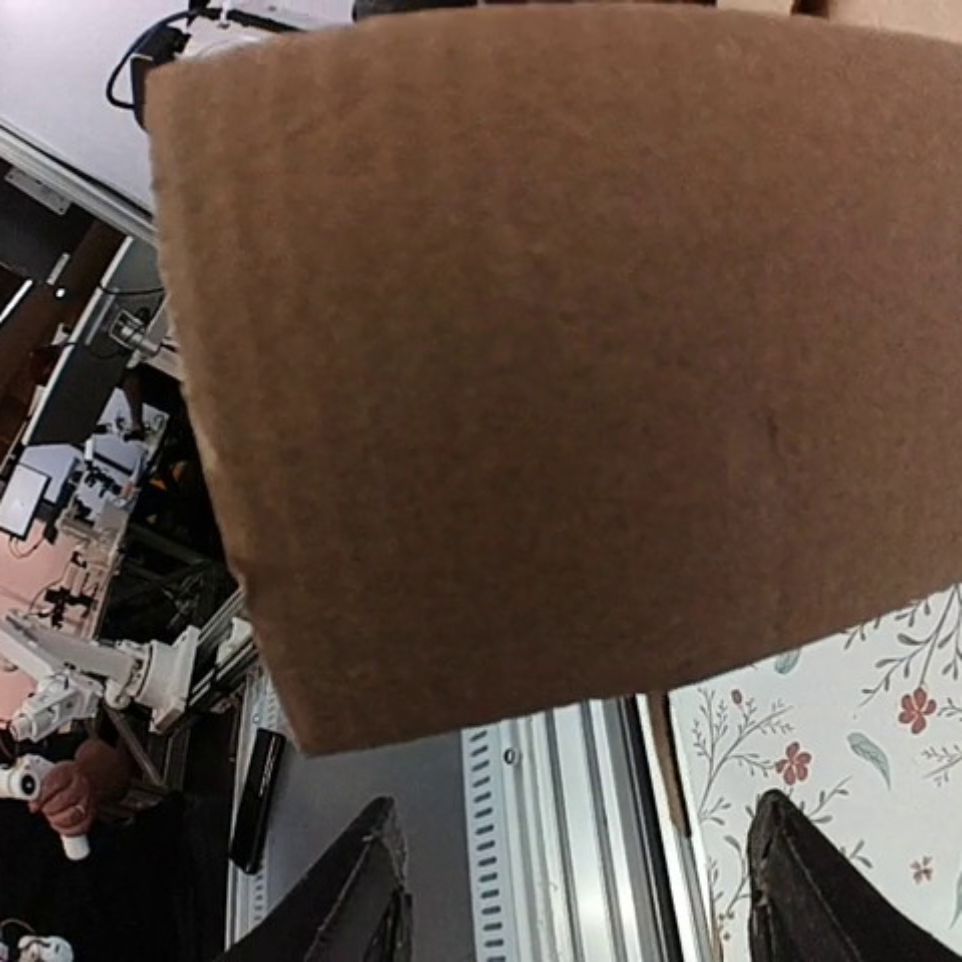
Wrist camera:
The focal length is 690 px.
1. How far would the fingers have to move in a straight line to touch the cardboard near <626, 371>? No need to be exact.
about 3 inches
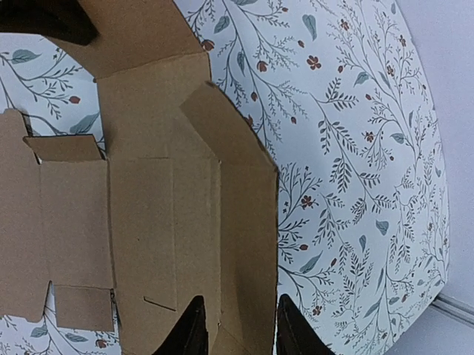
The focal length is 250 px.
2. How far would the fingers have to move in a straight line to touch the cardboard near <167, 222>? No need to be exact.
about 3 inches
